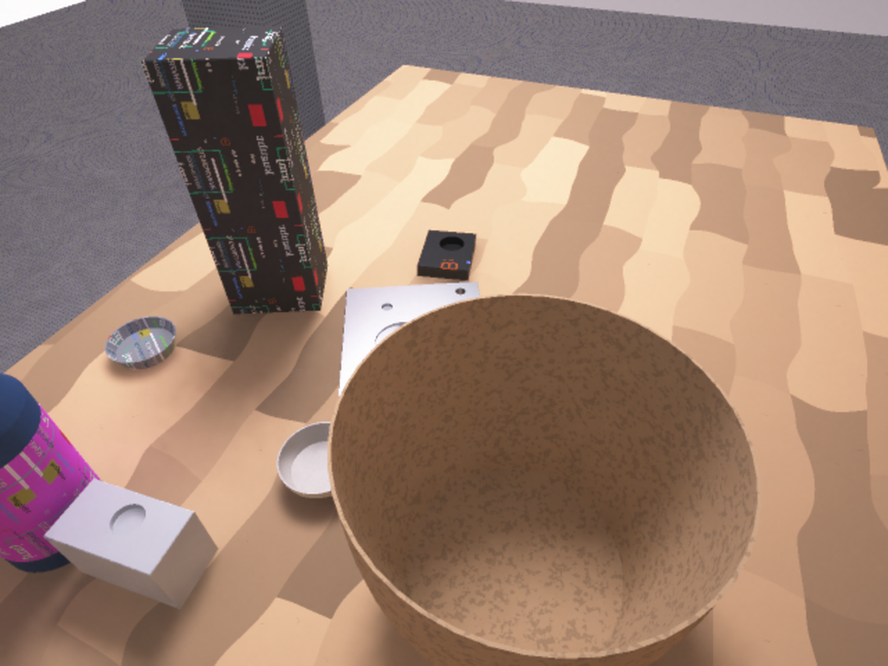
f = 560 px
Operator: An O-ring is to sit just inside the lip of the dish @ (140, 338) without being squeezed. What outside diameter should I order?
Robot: 5.3 cm.
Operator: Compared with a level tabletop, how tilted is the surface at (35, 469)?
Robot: 90 deg.
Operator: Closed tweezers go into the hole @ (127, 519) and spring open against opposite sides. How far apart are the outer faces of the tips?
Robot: 1.9 cm.
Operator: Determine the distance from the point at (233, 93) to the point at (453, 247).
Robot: 25.9 cm.
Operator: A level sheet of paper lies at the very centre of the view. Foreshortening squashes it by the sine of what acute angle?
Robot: 44 deg.
